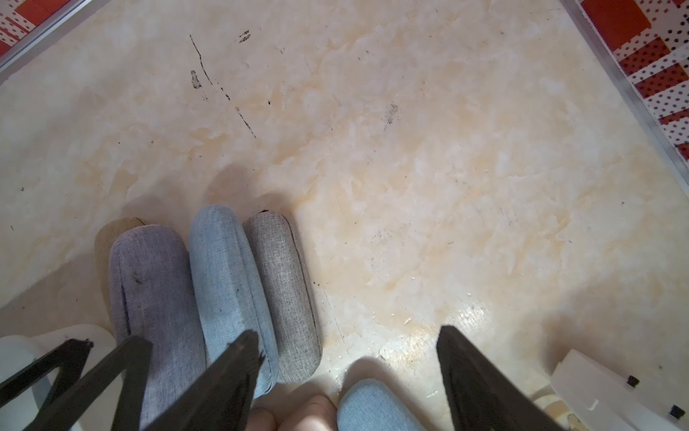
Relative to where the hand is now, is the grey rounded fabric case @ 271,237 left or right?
left

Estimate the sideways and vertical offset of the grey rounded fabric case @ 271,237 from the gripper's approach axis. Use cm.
7.6 cm left, 3.9 cm down

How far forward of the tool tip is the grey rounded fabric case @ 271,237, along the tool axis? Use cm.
14.0 cm

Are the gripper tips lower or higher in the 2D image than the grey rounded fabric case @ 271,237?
lower

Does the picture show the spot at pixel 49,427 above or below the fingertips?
below

